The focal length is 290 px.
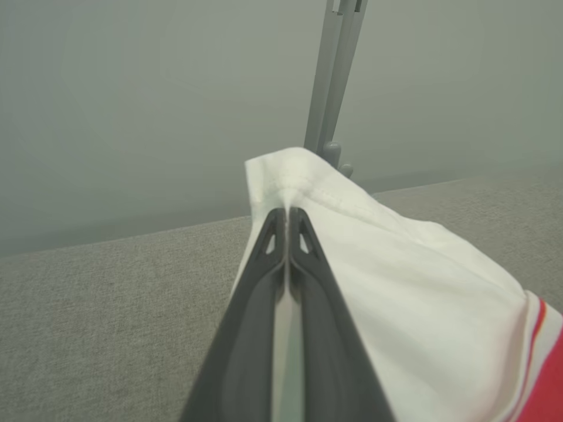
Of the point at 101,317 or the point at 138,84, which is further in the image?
the point at 138,84

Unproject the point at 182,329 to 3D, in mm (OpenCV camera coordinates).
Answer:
(-57, 68, 165)

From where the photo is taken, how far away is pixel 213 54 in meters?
0.382

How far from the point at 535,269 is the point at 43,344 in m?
0.339

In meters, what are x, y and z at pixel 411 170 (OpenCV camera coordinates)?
(0.322, -0.101, 0.700)

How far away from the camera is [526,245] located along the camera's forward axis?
0.241 m

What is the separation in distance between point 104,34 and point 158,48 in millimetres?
62

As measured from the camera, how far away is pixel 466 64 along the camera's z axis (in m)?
0.528

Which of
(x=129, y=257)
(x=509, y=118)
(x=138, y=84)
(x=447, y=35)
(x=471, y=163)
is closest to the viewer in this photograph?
(x=129, y=257)

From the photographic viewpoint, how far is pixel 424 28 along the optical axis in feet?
1.494

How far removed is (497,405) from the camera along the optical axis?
0.503 feet

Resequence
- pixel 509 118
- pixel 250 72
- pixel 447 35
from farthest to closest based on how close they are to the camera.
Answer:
pixel 509 118
pixel 447 35
pixel 250 72

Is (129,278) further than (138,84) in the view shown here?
No

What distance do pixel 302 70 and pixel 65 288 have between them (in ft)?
1.343

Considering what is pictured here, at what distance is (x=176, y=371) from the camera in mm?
148

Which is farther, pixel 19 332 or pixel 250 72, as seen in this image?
pixel 250 72

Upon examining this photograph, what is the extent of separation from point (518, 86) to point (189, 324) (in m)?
0.797

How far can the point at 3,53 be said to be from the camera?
0.307 meters

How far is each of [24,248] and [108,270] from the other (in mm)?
462

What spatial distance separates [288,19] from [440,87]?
34.5cm

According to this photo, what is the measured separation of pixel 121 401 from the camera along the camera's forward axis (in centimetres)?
13.7

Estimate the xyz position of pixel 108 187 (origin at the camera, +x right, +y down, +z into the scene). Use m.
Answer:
(-0.291, -0.039, 0.473)

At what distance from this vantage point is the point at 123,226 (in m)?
0.536
